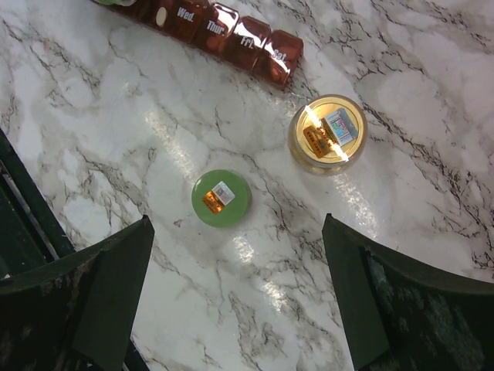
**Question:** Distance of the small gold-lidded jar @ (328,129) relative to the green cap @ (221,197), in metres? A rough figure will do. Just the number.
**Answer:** 0.12

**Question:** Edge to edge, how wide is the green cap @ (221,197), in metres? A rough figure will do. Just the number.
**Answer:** 0.05

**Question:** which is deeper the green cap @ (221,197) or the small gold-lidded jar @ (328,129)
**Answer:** green cap

